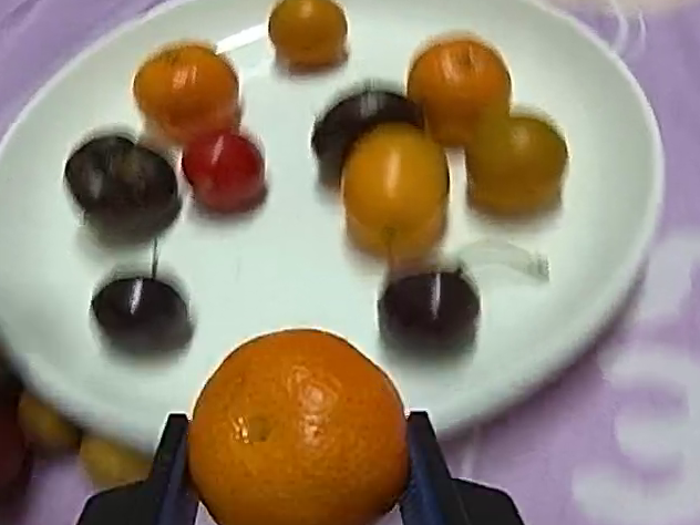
Q: To drag a selection box from the center of the small red fruit located at x=222, y=167 to the center of the orange mandarin located at x=299, y=442 in top-origin pixel coordinates, would the y displacement be negative or positive?
A: positive
Q: If you index the photo as a matrix with rows counted from the top, does the orange mandarin located at x=299, y=442 sit in an earlier row than the small red fruit located at x=222, y=167?
A: no
